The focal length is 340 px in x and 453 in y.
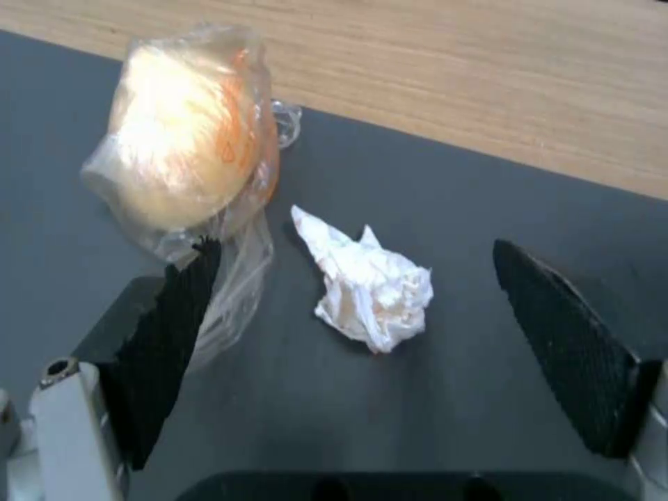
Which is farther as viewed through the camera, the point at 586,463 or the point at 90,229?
the point at 90,229

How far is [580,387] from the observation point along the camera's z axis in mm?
83

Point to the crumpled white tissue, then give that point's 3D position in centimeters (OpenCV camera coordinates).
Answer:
[372,292], at (1.5, 1.4, 14.6)

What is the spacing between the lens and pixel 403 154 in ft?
0.699

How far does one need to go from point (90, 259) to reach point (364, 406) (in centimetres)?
14.1

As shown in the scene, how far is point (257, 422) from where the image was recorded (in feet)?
0.438

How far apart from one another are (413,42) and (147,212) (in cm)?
23.3

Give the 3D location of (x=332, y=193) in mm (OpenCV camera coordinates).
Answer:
(-3, -24, 193)

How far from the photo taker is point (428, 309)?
0.537ft

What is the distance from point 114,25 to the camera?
270 mm

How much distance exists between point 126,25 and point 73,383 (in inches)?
11.21

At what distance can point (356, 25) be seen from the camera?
0.950 ft

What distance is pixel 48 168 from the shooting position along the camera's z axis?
18.9 centimetres

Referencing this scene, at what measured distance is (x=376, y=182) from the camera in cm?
19.9

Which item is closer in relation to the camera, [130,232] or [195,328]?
[195,328]

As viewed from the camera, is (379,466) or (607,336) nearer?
(607,336)

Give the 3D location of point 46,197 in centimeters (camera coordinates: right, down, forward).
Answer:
(-15.6, -2.1, 17.8)

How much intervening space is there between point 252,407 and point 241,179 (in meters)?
0.083
